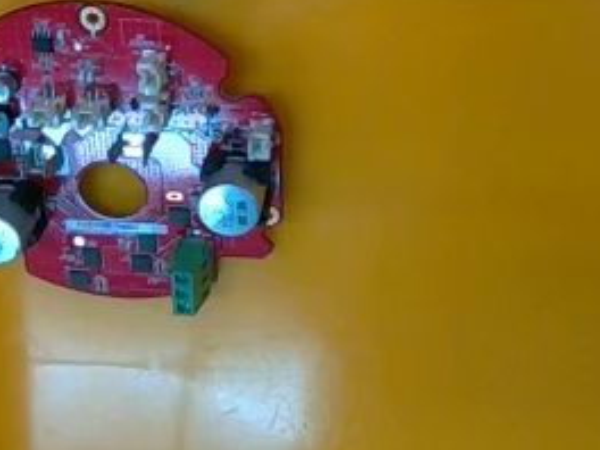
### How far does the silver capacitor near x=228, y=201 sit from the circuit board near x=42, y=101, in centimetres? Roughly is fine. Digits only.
5

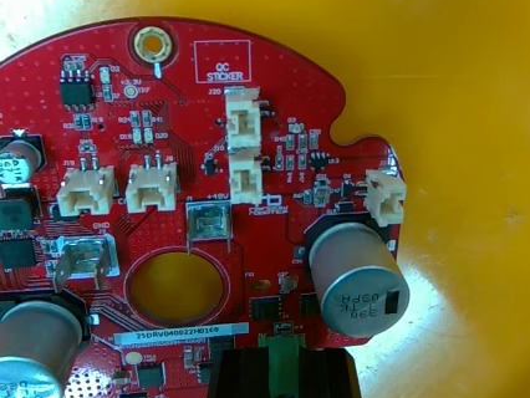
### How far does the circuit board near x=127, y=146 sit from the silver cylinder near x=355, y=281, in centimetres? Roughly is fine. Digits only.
5

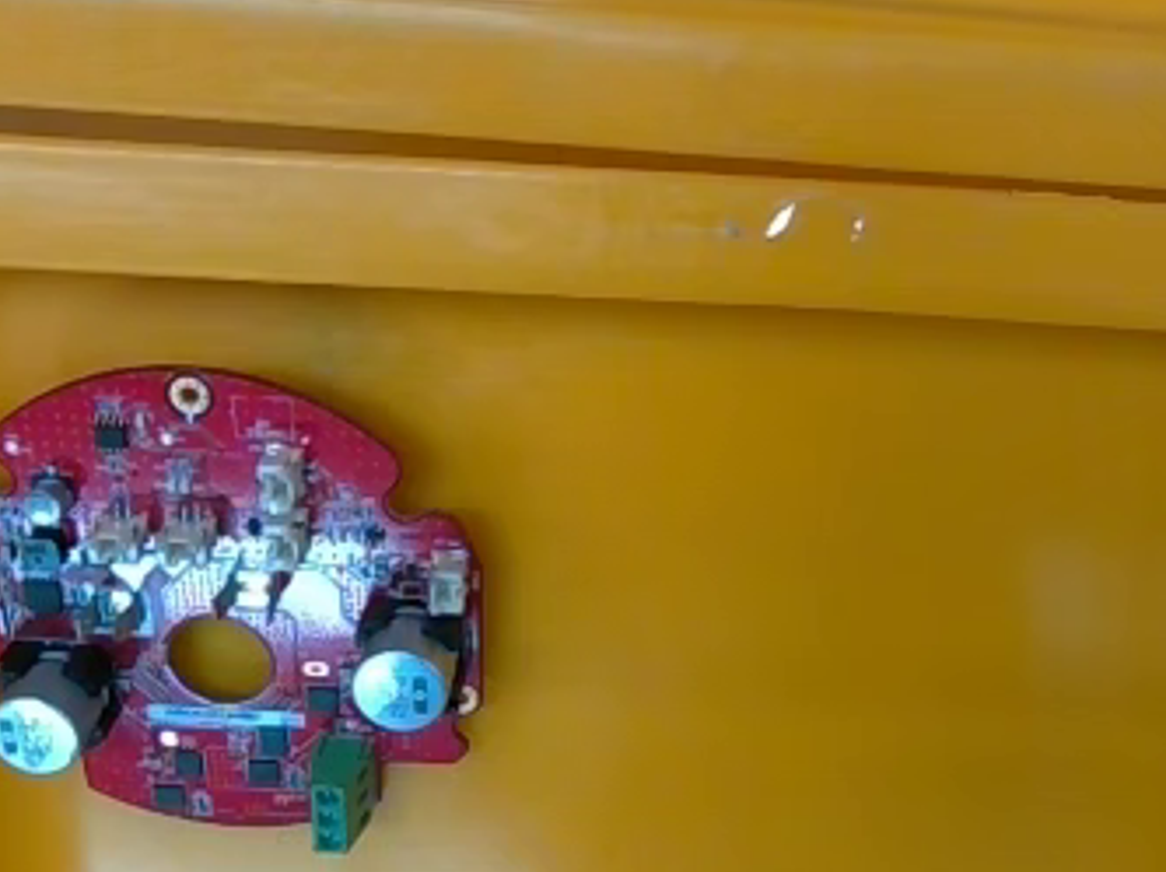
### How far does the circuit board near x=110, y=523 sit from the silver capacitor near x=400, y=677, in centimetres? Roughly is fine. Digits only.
5

